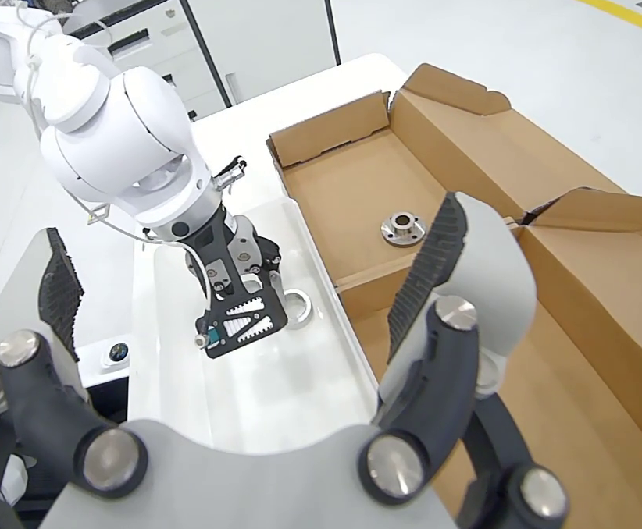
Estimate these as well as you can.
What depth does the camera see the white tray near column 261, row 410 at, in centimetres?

Maybe 43.5 centimetres.

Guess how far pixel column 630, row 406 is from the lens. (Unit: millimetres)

Around 377 millimetres.

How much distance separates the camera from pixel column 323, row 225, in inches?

I'd say 22.0 inches.

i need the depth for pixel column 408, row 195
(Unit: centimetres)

That's 56.4 centimetres.

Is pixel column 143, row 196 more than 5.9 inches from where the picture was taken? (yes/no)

Yes

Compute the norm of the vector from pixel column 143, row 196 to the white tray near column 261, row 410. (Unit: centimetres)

Looks like 27.2 centimetres.

